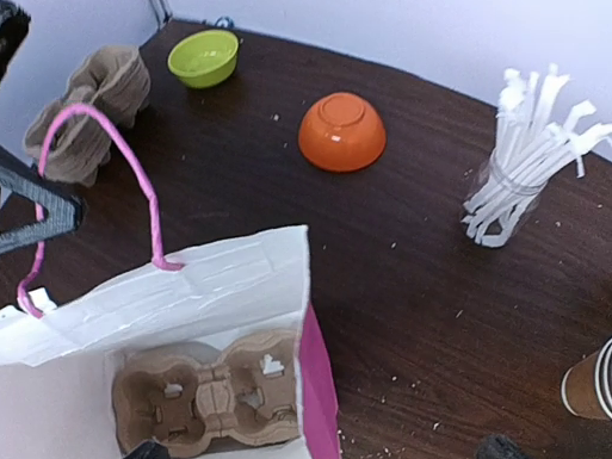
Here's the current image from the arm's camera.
Operator: Please report the distance between the lens and the green bowl near (204, 59). (in millimetres) Tell me briefly.
Robot: Its depth is about 605 millimetres.
Operator: How far off is the orange bowl near (341, 136) from whoever took this picture, in millimetres? Tell me briefly.
Robot: About 478 millimetres.
Operator: Please check if the orange bowl near (341, 136)'s width goes beyond 90 millimetres.
Robot: Yep.
